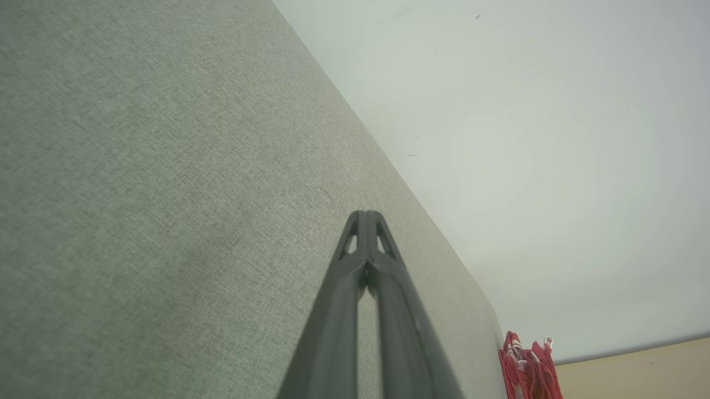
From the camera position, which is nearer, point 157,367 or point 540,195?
point 157,367

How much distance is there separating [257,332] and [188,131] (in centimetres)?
12.9

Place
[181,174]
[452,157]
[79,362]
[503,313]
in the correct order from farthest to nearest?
[503,313] > [452,157] > [181,174] > [79,362]

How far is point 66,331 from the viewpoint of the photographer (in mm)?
98

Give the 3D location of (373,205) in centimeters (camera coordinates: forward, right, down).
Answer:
(31.2, 2.0, -0.6)

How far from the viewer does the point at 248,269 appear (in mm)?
164

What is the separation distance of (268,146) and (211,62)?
7.5cm

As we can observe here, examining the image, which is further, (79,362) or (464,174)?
(464,174)

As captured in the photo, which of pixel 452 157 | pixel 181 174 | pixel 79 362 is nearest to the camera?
pixel 79 362

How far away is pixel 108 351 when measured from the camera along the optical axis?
0.345 feet

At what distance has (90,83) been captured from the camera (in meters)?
0.131

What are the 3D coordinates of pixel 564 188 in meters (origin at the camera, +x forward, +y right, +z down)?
(0.678, 0.537, -0.057)

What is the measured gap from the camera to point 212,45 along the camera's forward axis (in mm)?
209

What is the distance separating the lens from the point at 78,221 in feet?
0.363

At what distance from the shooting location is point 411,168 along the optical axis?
2.270 feet

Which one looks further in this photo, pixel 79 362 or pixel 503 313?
pixel 503 313

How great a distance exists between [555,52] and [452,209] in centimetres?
41.2

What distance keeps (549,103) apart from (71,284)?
0.745 m

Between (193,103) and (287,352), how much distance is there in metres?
0.172

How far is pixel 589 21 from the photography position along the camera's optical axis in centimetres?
45.5

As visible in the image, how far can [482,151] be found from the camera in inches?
25.37

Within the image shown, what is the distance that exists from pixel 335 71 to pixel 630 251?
989 millimetres

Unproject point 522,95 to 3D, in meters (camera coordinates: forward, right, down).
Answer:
(0.558, 0.352, -0.242)
